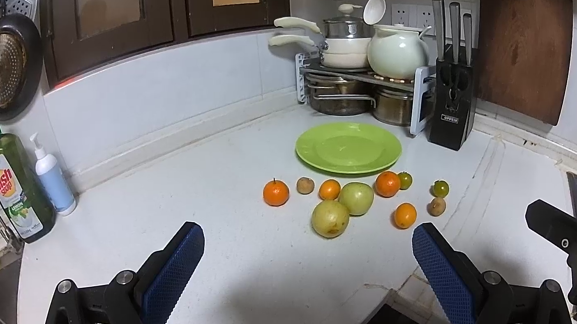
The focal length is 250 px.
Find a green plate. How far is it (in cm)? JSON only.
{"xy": [337, 146], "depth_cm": 54.3}
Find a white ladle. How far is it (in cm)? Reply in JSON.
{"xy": [376, 8], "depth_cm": 59.3}
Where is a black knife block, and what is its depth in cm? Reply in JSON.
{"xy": [455, 89], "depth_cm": 45.1}
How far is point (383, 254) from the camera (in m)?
0.29
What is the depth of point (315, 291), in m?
0.25
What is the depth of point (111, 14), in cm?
40.7
